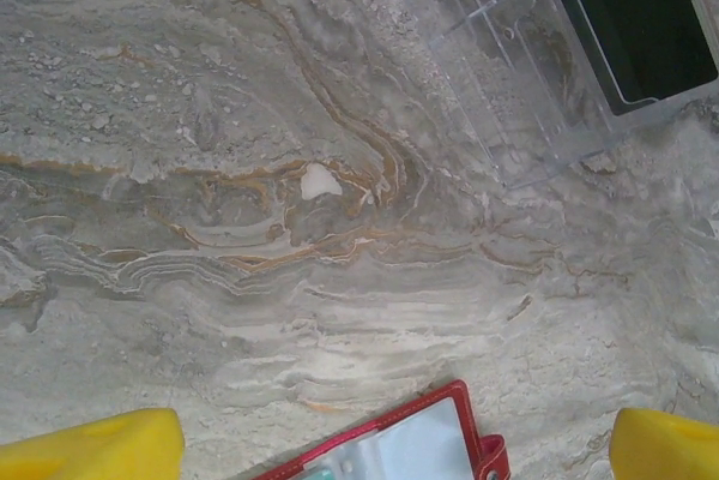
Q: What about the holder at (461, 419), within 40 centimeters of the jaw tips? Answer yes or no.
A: Yes.
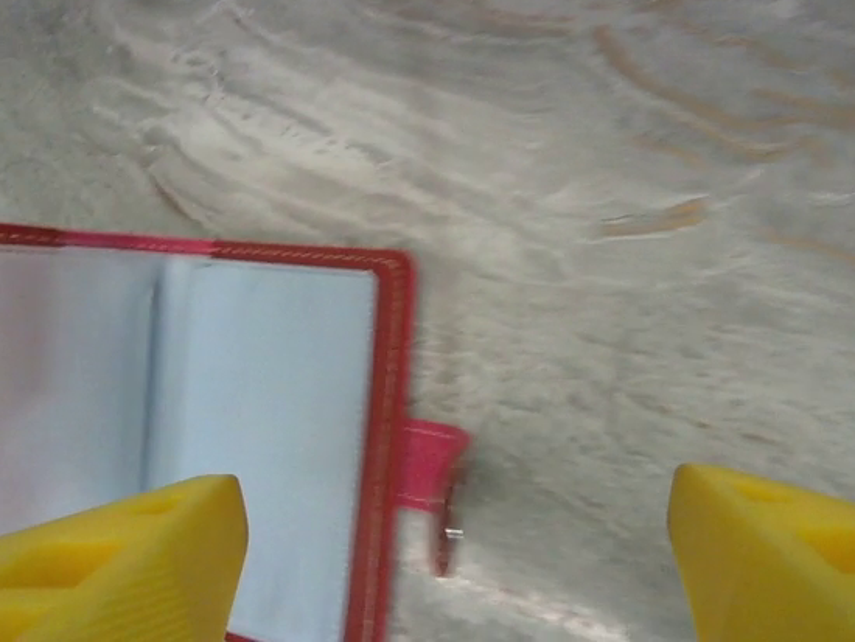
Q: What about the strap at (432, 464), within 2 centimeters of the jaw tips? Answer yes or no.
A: No.
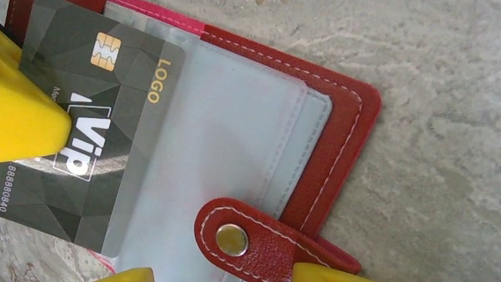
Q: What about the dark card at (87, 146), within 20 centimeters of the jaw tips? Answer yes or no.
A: Yes.
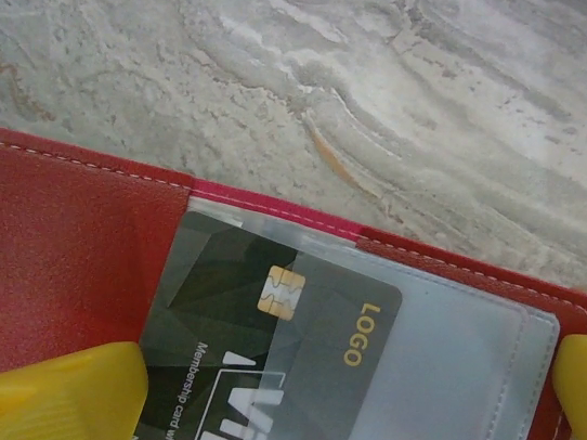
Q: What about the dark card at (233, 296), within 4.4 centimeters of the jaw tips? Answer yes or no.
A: Yes.
